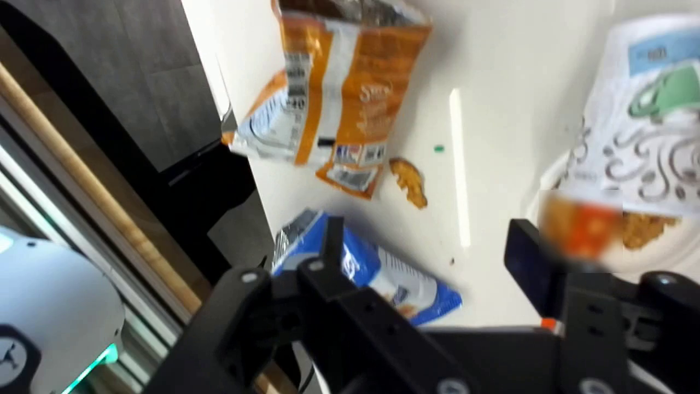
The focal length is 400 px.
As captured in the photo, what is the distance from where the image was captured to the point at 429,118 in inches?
13.31

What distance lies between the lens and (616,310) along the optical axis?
3.67 inches

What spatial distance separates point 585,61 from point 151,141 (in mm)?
1435

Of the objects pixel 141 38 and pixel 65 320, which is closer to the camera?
pixel 65 320

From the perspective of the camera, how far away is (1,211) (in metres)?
0.407

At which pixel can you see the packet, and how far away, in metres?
(361,87), 0.269 metres

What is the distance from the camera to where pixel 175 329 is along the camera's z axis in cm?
47.0

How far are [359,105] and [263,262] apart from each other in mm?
1245

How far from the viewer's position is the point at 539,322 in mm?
417

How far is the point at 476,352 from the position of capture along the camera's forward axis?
0.088 metres

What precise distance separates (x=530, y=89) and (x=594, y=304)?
262mm

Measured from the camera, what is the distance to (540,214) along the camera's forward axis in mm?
354

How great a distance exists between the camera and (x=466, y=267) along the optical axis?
1.303 feet

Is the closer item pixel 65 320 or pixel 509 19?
pixel 509 19

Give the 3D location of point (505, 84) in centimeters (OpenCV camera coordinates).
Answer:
(12.0, -9.0, 31.8)

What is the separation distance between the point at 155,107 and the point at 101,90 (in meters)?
0.190

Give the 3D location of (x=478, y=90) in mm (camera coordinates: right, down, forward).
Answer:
(100, -87, 323)

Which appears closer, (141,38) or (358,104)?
(358,104)
